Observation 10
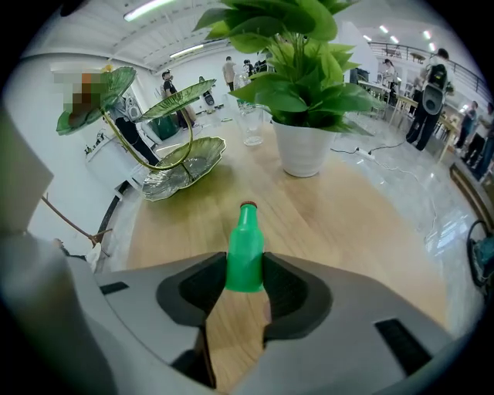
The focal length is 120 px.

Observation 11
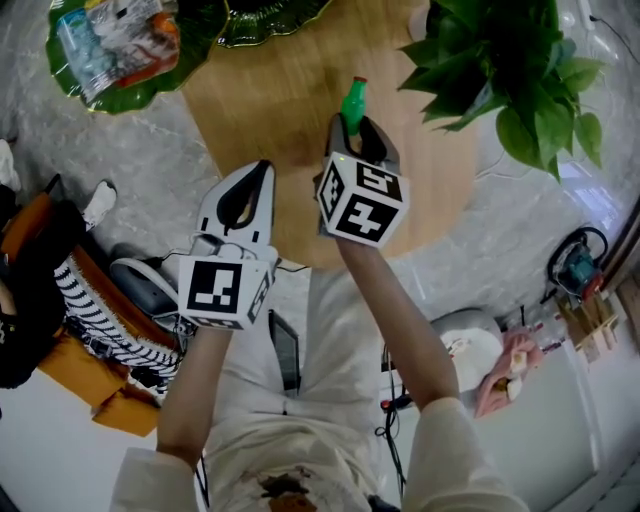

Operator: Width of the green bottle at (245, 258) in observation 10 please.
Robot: 33 mm
